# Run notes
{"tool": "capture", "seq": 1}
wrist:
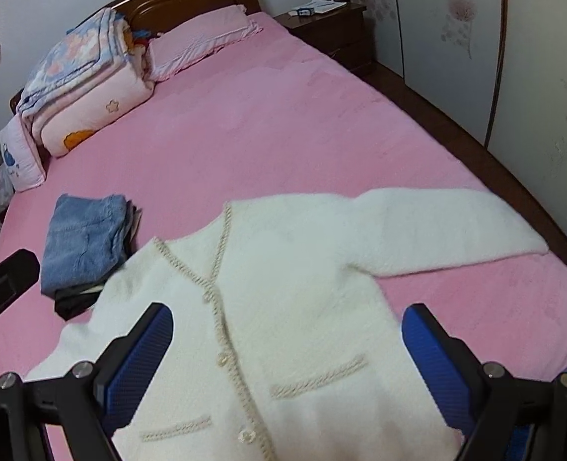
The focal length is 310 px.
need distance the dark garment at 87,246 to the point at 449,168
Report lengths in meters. Approximately 0.845m.
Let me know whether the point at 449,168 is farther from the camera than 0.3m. Yep.
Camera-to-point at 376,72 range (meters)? Approximately 1.810m.
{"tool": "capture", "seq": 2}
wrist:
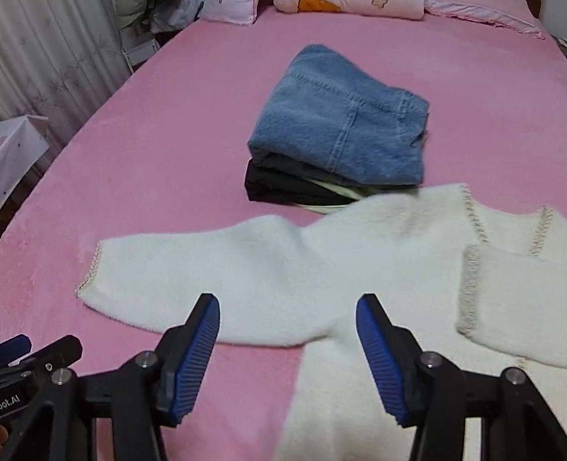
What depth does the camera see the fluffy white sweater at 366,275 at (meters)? Approximately 0.382m.
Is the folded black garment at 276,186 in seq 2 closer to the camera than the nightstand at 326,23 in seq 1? Yep.
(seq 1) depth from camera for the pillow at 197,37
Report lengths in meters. Approximately 1.324m.
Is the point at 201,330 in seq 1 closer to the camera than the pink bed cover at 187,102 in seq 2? Yep.
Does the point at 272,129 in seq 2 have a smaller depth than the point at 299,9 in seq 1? Yep.
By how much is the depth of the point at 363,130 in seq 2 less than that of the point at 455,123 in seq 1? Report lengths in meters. 0.913m.
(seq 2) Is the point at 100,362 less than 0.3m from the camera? Nope.
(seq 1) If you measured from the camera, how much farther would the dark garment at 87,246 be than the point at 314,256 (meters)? Approximately 0.108m.
